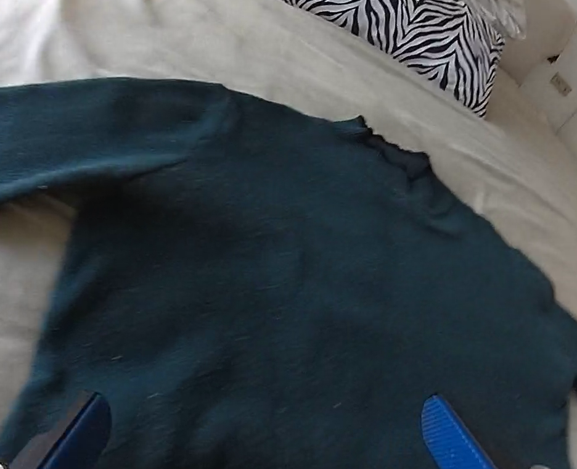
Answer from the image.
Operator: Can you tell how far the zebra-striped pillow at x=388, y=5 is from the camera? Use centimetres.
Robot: 67.8
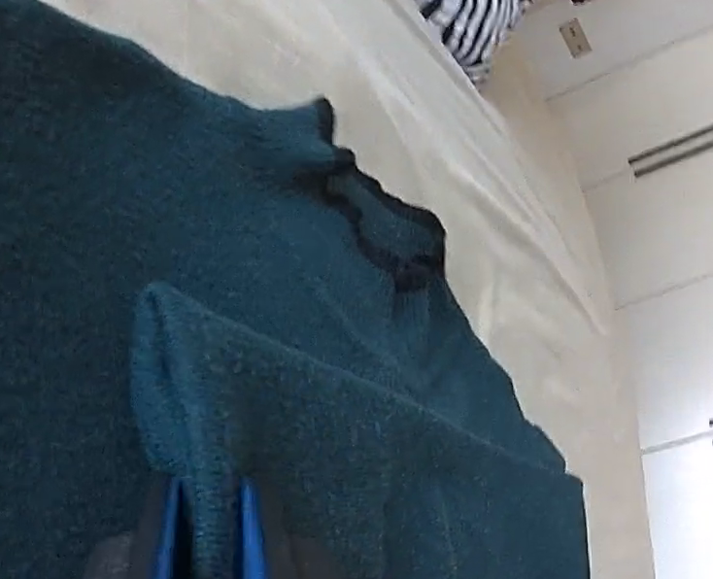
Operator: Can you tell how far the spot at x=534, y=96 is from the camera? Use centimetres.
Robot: 122.4
